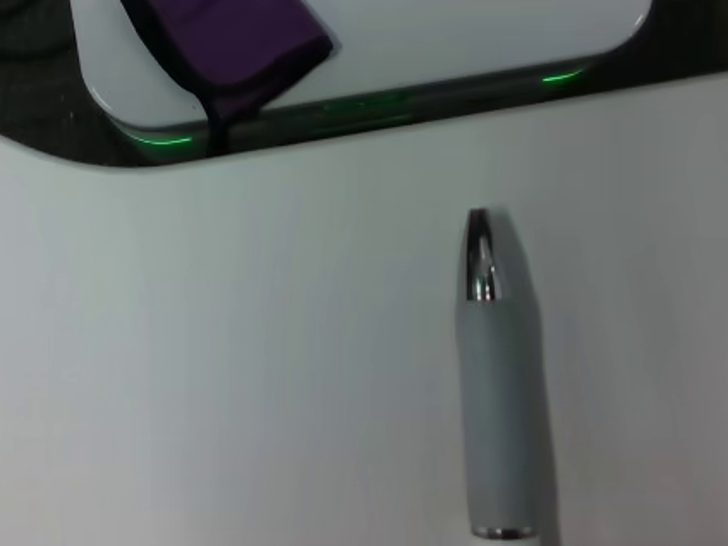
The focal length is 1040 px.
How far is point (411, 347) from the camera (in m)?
0.190
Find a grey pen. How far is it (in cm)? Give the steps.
Position in the image: (498, 407)
Edge pixels: (462, 399), (531, 395)
Apparent size = sqrt((531 - 462)^2 + (399 - 395)^2) = 69 px
True size: about 1.2 cm
Distance = focal length * true size / apparent size = 1040 * 1.2 / 69 = 18.1 cm
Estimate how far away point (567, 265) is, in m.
0.191
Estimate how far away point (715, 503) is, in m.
0.186
